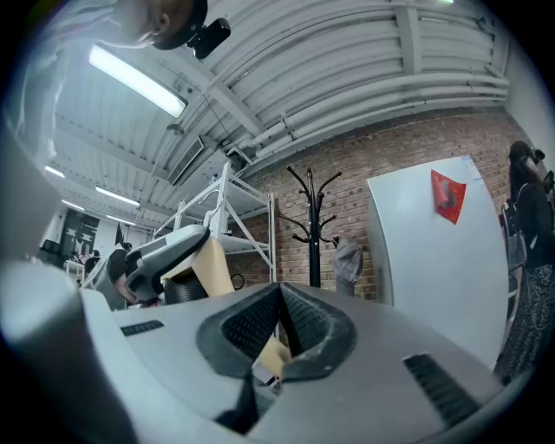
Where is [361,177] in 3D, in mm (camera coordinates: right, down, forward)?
(752, -389, 1051)

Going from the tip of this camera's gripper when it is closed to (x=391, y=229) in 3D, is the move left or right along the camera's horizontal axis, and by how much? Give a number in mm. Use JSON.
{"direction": "right", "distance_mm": 387}

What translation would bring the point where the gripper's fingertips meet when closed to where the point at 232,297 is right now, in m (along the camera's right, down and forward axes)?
(-0.023, -0.002, -0.030)

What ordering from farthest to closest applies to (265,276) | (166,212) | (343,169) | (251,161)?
(166,212) → (251,161) → (265,276) → (343,169)

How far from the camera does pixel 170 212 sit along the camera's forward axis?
3333mm

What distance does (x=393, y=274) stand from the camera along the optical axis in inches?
12.56

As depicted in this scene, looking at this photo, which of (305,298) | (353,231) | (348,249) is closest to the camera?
(305,298)

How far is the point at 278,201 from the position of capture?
1.49 m

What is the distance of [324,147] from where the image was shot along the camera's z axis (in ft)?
4.39

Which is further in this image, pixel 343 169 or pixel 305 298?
pixel 343 169

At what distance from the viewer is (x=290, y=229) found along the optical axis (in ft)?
4.28

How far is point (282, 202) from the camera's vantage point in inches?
57.28

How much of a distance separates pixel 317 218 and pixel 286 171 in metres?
1.12

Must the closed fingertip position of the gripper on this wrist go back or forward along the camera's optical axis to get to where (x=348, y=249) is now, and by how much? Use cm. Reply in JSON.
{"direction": "forward", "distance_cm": 38.0}

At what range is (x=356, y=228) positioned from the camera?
0.98m

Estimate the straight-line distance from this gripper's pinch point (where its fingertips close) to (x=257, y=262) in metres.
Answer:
1.40

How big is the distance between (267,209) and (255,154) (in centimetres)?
80.6

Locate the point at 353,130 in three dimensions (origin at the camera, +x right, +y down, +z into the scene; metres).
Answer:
(0.843, -1.010, 1.193)

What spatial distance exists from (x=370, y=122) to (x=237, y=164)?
1.80m

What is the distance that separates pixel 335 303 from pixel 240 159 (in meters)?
1.99

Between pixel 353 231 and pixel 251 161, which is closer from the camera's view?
pixel 353 231

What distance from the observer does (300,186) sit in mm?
1379

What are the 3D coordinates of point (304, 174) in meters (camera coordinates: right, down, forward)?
(0.289, -0.500, 1.390)

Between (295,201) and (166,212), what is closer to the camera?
(295,201)

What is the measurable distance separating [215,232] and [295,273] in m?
0.78

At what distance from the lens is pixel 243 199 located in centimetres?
126.4

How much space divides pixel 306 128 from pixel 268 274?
1575 mm
